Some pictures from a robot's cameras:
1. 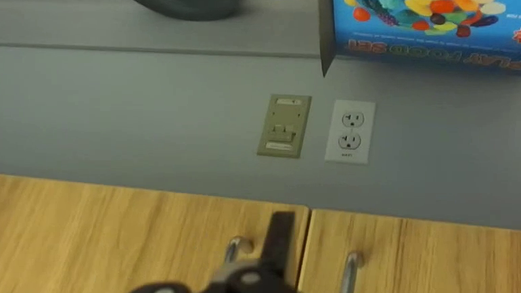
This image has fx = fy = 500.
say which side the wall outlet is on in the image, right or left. right
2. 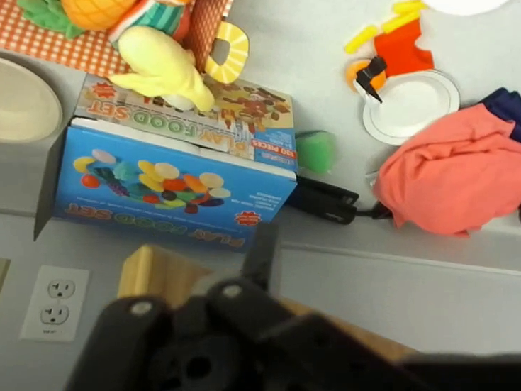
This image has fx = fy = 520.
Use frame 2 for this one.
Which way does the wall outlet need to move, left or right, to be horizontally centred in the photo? right
